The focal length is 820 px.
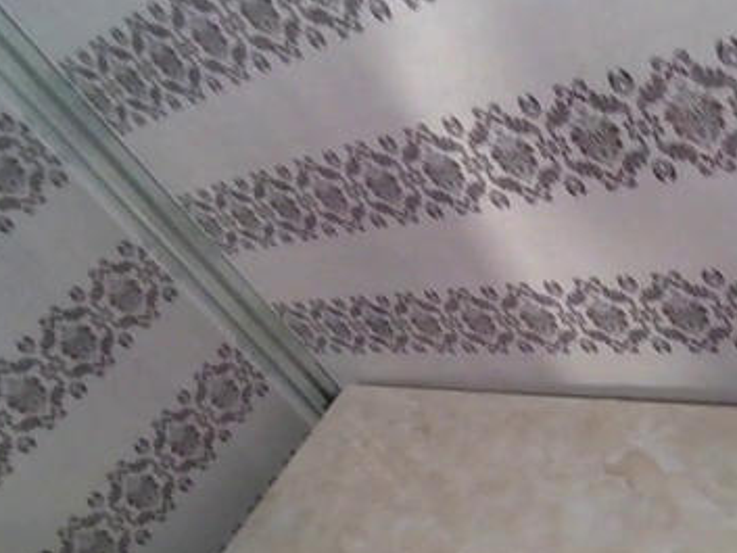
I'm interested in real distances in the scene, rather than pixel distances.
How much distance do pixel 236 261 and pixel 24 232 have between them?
0.573 feet

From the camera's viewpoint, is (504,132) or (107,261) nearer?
(504,132)

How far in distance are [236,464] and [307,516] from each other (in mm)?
146

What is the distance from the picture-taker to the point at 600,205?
0.47 meters

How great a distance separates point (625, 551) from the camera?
1.534 ft

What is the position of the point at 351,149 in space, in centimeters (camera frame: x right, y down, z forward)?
(-1.0, -8.5, 57.3)

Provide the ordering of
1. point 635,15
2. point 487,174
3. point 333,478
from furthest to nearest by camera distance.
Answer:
point 333,478, point 487,174, point 635,15

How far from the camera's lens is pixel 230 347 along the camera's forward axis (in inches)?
32.53

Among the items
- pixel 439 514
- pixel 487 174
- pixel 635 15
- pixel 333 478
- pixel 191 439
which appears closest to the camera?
pixel 635 15

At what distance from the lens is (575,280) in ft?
1.75

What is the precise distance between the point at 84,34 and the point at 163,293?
234 millimetres

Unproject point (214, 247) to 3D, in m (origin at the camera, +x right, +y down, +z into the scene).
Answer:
(-0.139, -0.025, 0.790)

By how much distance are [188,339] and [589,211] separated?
448mm

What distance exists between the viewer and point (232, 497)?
81.5cm

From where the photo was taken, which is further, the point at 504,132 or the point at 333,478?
the point at 333,478

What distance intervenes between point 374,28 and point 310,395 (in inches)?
18.31

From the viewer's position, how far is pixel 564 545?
0.50 m

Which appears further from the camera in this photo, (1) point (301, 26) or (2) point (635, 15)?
(1) point (301, 26)

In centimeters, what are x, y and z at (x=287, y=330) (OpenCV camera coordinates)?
(-7.9, 5.5, 83.1)

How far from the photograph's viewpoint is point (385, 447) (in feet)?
2.31

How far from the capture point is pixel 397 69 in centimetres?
49.5

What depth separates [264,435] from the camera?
2.762 ft

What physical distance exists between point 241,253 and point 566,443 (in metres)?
0.35
